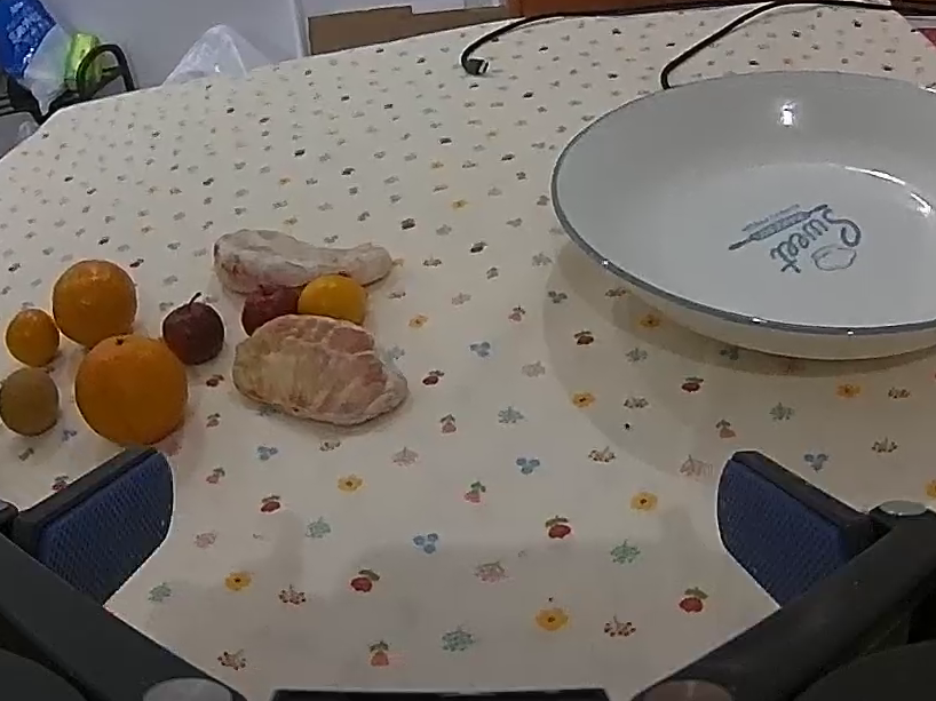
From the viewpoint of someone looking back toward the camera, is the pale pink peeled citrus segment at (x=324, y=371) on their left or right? Right.
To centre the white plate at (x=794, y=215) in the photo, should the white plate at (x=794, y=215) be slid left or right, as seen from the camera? Left.
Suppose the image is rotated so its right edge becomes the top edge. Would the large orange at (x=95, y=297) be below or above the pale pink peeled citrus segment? Below.
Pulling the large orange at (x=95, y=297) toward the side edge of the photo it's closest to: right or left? Left.
